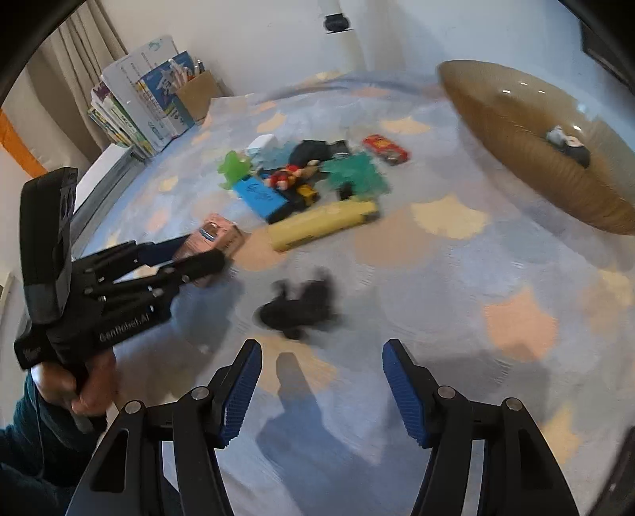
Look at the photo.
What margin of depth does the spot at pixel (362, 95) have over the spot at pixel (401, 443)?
Close to 0.156 m.
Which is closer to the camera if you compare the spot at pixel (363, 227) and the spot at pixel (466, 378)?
The spot at pixel (466, 378).
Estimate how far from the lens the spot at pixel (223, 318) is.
About 0.159 m.
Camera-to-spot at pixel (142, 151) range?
The camera is 0.435 m from the spot at pixel (142, 151).
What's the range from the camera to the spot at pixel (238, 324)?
It's about 0.154 m away.
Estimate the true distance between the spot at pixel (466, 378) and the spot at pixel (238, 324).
Around 0.141 m.
